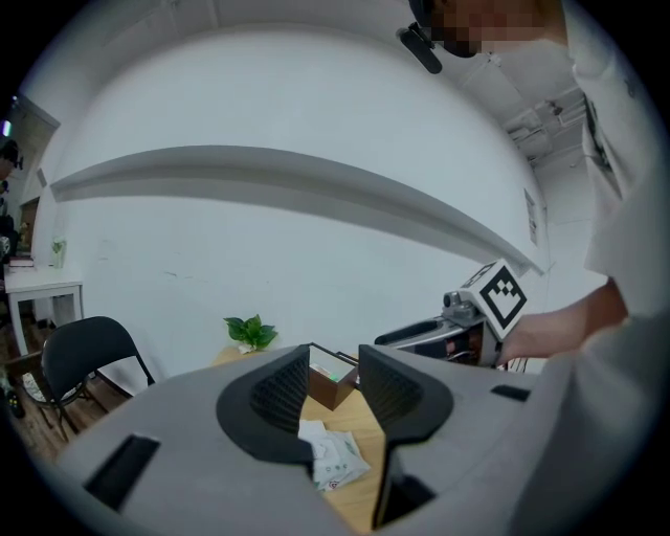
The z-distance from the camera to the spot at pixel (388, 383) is 7.5 centimetres.
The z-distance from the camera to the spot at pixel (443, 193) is 59.3 centimetres.
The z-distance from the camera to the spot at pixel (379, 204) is 70.5 centimetres.
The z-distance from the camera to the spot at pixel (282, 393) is 7.3 centimetres.
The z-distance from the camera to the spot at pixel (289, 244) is 63.1 centimetres.
